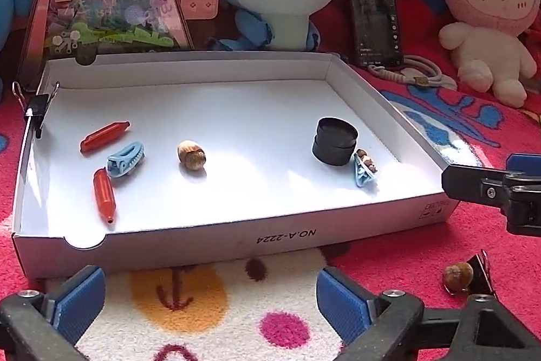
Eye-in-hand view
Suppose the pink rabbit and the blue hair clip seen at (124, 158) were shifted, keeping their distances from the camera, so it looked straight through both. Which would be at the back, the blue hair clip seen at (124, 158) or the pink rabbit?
the pink rabbit
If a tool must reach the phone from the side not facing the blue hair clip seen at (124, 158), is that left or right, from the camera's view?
right
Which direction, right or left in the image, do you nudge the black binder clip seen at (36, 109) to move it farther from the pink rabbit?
left
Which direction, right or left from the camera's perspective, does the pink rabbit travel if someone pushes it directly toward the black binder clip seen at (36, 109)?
left
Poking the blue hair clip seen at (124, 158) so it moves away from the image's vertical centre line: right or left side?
right
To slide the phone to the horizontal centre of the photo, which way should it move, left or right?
left
